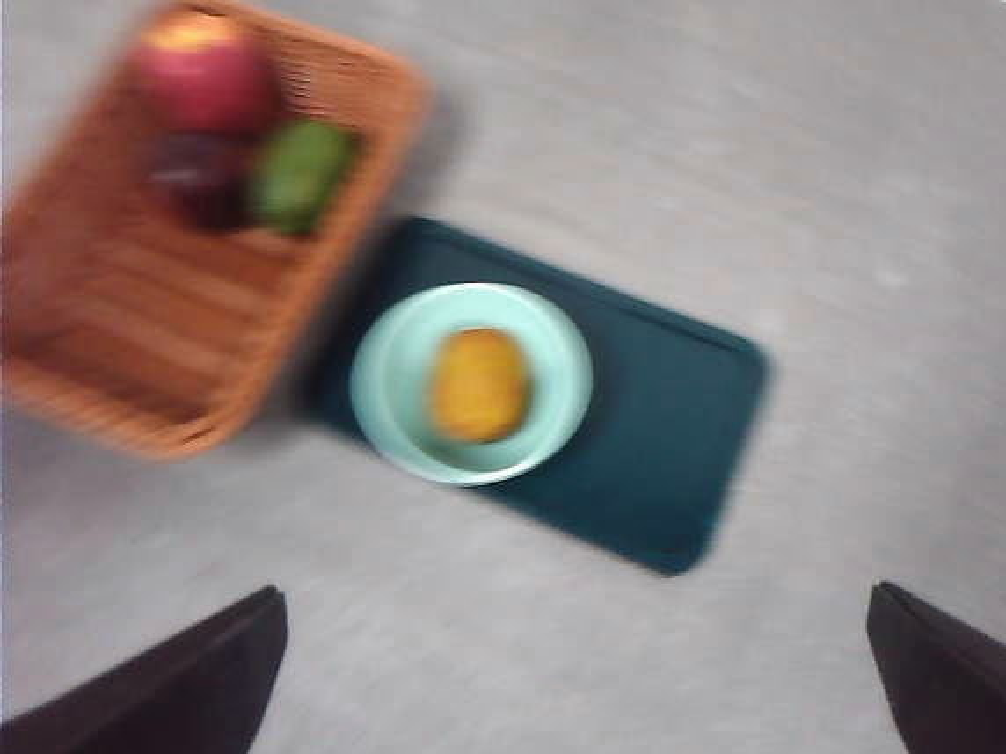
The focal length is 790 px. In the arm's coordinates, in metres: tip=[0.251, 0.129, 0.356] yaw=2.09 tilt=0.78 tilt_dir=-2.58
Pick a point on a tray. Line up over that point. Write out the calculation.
Tray: at (639, 482)
Spot straight below the gripper: (599, 718)
Error right in the image ≈ 0.025 m
Error up in the image ≈ 0.132 m
Image right, in the arm's axes = (cos(yaw), sin(yaw)) = (cos(2.09), sin(2.09)) = (-0.496, 0.868)
Image up, in the arm's axes = (-sin(yaw), cos(yaw)) = (-0.868, -0.496)
Move = error right × image right + error up × image up = 0.025 × (-0.496, 0.868) + 0.132 × (-0.868, -0.496) = (-0.127, -0.044) m
New position = tip + move = (0.251, 0.129) + (-0.127, -0.044) = (0.124, 0.085) m
Length of the move = √((-0.127)² + (-0.044)²) = 0.134 m
Lined up before moving (within 0.02 m)? 0.134 ≥ 0.02, so no
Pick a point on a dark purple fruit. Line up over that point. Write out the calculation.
Dark purple fruit: at (197, 174)
Spot straight below the gripper: (599, 718)
Error right in the image ≈ -0.234 m
Error up in the image ≈ 0.295 m
Image right, in the arm's axes = (cos(yaw), sin(yaw)) = (cos(2.09), sin(2.09)) = (-0.496, 0.868)
Image up, in the arm's axes = (-sin(yaw), cos(yaw)) = (-0.868, -0.496)
Move = error right × image right + error up × image up = -0.234 × (-0.496, 0.868) + 0.295 × (-0.868, -0.496) = (-0.140, -0.349) m
New position = tip + move = (0.251, 0.129) + (-0.140, -0.349) = (0.111, -0.220) m
Length of the move = √((-0.140)² + (-0.349)²) = 0.376 m
Lined up before moving (within 0.02 m)? 0.376 ≥ 0.02, so no
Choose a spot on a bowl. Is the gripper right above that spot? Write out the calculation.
Bowl: at (396, 355)
Spot straight below the gripper: (599, 718)
Error right in the image ≈ -0.116 m
Error up in the image ≈ 0.193 m
Image right, in the arm's axes = (cos(yaw), sin(yaw)) = (cos(2.09), sin(2.09)) = (-0.496, 0.868)
Image up, in the arm's axes = (-sin(yaw), cos(yaw)) = (-0.868, -0.496)
Move = error right × image right + error up × image up = -0.116 × (-0.496, 0.868) + 0.193 × (-0.868, -0.496) = (-0.110, -0.196) m
New position = tip + move = (0.251, 0.129) + (-0.110, -0.196) = (0.141, -0.067) m
Length of the move = √((-0.110)² + (-0.196)²) = 0.225 m
Lined up (within 0.02 m)? 0.225 ≥ 0.02, so no
